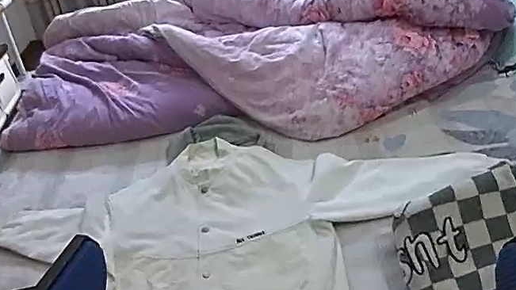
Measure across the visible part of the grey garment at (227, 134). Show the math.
Actual size ≈ 25.3 cm
Opposite edges: (171, 141), (263, 130)
Apparent size = √((263 - 171)² + (141 - 130)²) = 93 px
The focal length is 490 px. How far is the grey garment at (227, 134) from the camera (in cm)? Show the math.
Distance from the camera = focal length · actual size / apparent size = 490 · 25.3 / 93 = 133.3 cm
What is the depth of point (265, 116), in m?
1.313
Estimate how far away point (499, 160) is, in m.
1.076
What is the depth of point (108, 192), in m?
1.173
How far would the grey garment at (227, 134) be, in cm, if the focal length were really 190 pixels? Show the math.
Distance from the camera = focal length · actual size / apparent size = 190 · 25.3 / 93 = 51.7 cm
